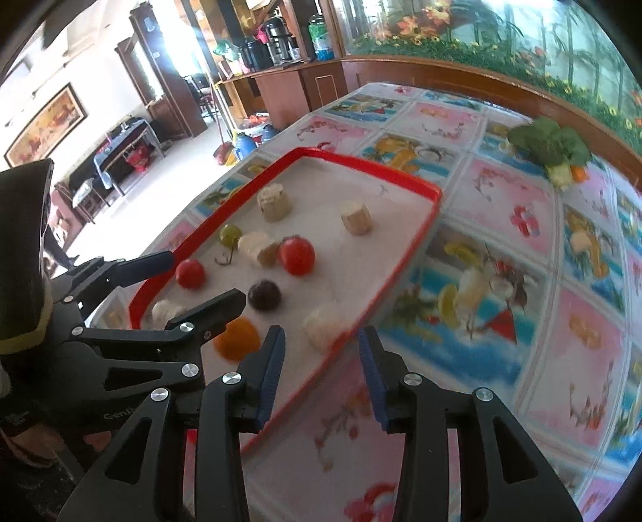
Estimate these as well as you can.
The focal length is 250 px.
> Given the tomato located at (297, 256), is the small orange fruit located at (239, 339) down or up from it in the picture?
down
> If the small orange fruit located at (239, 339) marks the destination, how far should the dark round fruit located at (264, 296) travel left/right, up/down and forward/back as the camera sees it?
1.3cm left, then 2.9cm down, then 2.5cm back
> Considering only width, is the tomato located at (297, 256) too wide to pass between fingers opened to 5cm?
no
